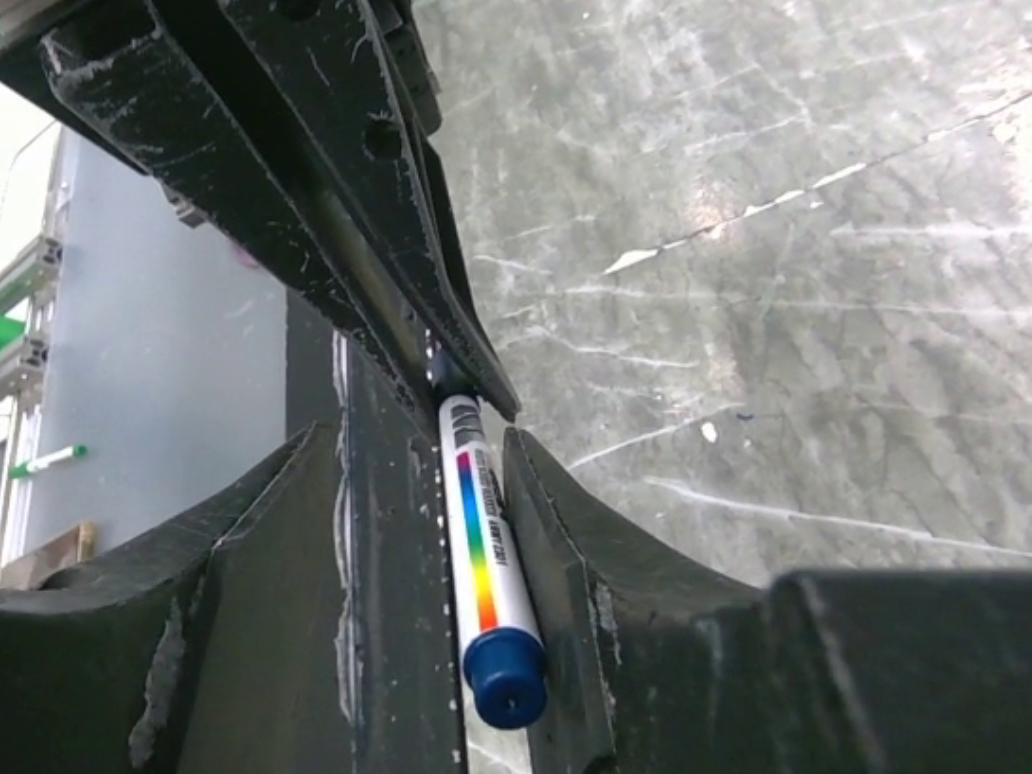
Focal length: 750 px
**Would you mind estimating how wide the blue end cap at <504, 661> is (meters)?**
0.010 meters

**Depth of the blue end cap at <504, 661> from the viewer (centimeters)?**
10.3 centimeters

